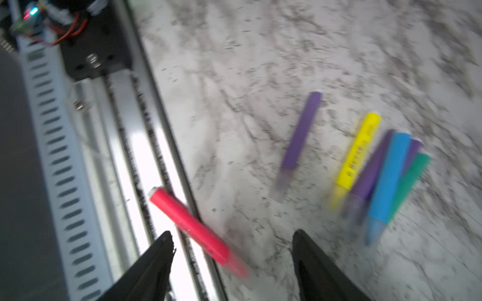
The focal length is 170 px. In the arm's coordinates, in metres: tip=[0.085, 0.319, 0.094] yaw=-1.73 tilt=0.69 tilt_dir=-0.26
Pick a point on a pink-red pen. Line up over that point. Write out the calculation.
Pink-red pen: pixel (192, 226)
Where the gripper would land: (229, 216)
Gap right in the picture ≈ -0.036 m
Gap up in the picture ≈ -0.007 m
Picture right, in the arm's axes = (cos(yaw), sin(yaw)) = (cos(-1.73), sin(-1.73)) = (-0.159, -0.987)
Picture up, in the arm's axes = (-sin(yaw), cos(yaw)) = (0.987, -0.159)
Move = gap right * picture right + gap up * picture up = -0.036 * (-0.159, -0.987) + (-0.007) * (0.987, -0.159) = (-0.001, 0.037) m
Target = tip + move = (0.085, 0.319) + (-0.001, 0.037) = (0.084, 0.356) m
Length of the move = sqrt((-0.001)^2 + 0.037^2) = 0.037 m
Already lined up (within 0.02 m)? 0.037 >= 0.02, so no
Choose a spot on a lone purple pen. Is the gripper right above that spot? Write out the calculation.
Lone purple pen: pixel (302, 130)
Where the gripper would land: (229, 216)
Gap right in the picture ≈ 0.080 m
Gap up in the picture ≈ 0.088 m
Picture right, in the arm's axes = (cos(yaw), sin(yaw)) = (cos(-1.73), sin(-1.73)) = (-0.159, -0.987)
Picture up, in the arm's axes = (-sin(yaw), cos(yaw)) = (0.987, -0.159)
Move = gap right * picture right + gap up * picture up = 0.080 * (-0.159, -0.987) + 0.088 * (0.987, -0.159) = (0.074, -0.093) m
Target = tip + move = (0.085, 0.319) + (0.074, -0.093) = (0.159, 0.226) m
Length of the move = sqrt(0.074^2 + (-0.093)^2) = 0.119 m
Lined up (within 0.02 m)? 0.119 >= 0.02, so no
